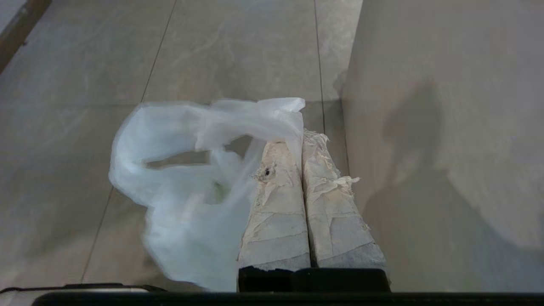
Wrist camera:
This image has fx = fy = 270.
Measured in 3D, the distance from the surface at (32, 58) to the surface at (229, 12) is 31 in.
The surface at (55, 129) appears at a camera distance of 35 in.
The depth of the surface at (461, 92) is 9 in.
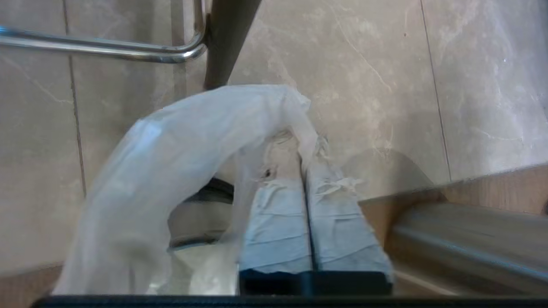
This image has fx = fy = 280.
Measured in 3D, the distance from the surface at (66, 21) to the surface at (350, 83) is 17 in.
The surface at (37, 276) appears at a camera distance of 13 in.
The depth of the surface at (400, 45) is 22 in.
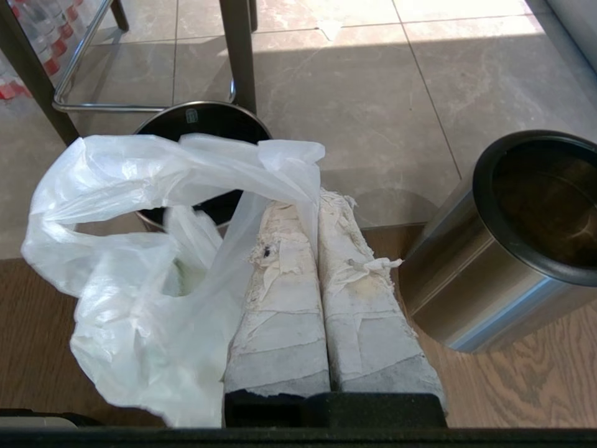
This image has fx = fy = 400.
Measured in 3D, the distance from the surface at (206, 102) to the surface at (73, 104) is 14 in.
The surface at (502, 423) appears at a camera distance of 26 in.
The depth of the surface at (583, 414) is 26 in.
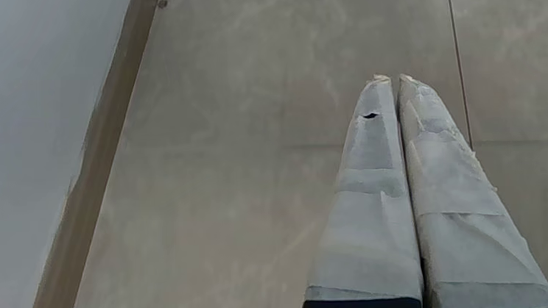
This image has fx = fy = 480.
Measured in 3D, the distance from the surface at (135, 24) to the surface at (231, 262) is 19 in.
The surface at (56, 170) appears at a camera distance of 29 in.
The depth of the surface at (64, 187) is 29 in.
